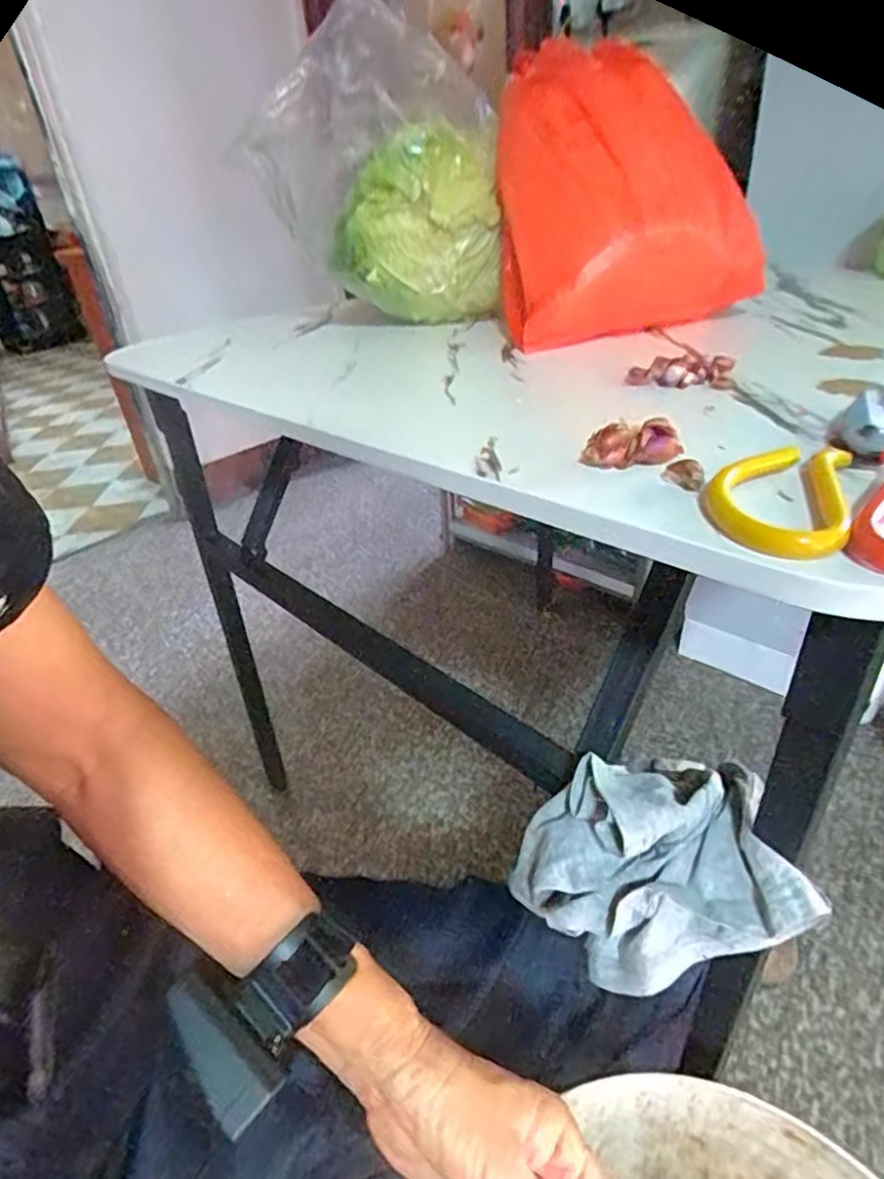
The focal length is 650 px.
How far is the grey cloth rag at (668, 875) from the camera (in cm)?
39.4
